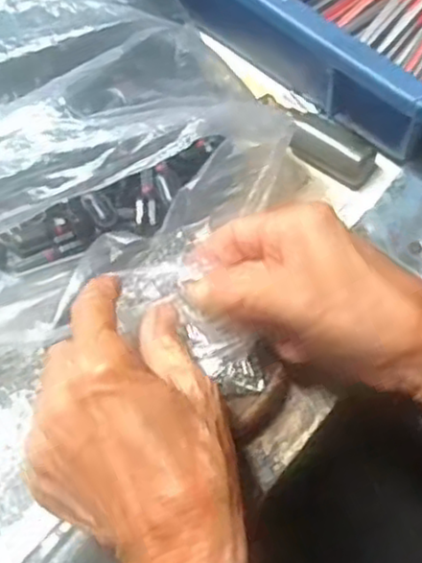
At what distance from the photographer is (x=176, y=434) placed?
0.247 m

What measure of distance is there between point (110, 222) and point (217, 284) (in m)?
0.117

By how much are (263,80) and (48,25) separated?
14.7cm

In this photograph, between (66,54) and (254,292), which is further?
(66,54)

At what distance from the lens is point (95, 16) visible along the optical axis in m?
0.344

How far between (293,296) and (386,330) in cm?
3.8

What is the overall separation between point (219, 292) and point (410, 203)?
158 millimetres

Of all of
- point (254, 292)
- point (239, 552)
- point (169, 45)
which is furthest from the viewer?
point (169, 45)

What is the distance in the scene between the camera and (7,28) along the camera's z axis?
0.347 meters

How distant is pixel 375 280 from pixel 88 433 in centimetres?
11.9

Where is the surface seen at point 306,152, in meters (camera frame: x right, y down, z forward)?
(0.056, -0.074, 0.390)

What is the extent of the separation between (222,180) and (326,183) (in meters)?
0.067

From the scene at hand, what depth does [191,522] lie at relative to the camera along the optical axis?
0.237 metres

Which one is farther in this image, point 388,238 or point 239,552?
point 388,238

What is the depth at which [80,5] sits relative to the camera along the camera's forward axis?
0.354 metres

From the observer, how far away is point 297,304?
0.855 ft

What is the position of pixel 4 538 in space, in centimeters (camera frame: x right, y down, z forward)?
(-9.3, 11.8, 32.6)

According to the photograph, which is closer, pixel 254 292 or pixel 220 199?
pixel 254 292

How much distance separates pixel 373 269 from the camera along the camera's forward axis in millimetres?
264

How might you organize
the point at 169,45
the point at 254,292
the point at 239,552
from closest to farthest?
the point at 239,552
the point at 254,292
the point at 169,45

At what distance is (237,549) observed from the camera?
0.241 m

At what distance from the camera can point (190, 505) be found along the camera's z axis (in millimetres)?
238

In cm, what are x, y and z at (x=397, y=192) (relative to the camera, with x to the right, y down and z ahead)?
(10.8, -5.1, 38.6)
